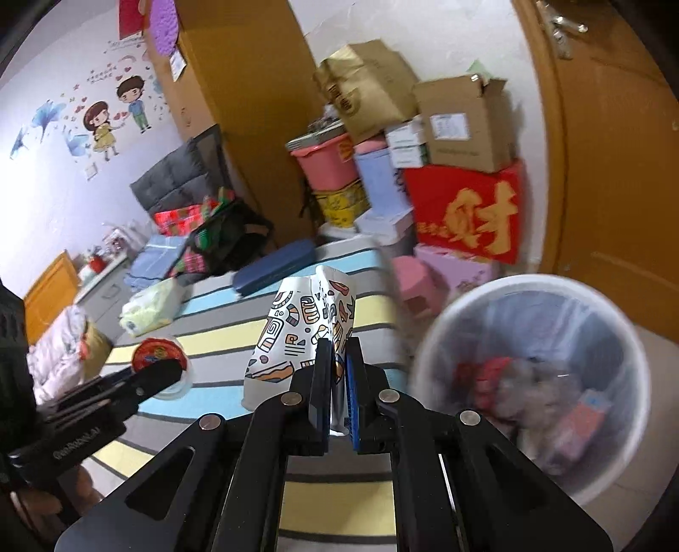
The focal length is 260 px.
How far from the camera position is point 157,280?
667 mm

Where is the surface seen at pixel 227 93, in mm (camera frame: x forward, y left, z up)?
(730, 398, 708)

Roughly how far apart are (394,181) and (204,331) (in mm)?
772

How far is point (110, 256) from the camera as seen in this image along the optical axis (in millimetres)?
986

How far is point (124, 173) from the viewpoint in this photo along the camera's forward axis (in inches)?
43.60

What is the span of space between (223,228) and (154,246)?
36.4 centimetres

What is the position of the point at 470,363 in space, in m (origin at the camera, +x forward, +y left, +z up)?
(0.263, -0.158, -0.094)

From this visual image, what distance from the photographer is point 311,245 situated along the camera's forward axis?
1.301ft

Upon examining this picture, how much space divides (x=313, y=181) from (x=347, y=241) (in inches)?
27.17

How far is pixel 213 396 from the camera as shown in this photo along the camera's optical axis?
0.250 m

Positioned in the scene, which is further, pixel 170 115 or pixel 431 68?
pixel 170 115

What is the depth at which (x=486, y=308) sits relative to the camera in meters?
0.242

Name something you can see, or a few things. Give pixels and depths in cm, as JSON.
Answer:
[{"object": "pink stool", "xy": [418, 289], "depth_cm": 78.7}, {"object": "white trash bin", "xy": [449, 331], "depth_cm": 23.0}, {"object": "crushed paper cup", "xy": [296, 327], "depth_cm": 13.6}]

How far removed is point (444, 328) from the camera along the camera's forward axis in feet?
0.734

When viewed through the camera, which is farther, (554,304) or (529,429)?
(554,304)

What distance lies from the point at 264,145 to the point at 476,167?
77.0cm

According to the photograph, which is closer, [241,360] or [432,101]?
[241,360]

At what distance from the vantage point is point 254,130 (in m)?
0.859
